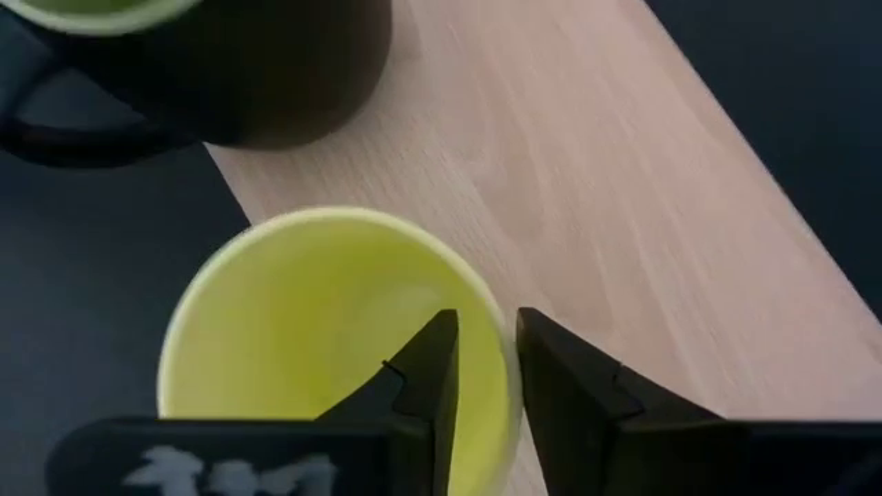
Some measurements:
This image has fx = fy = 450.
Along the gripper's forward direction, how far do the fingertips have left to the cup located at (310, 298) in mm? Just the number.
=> 34
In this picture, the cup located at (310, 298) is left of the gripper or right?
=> left
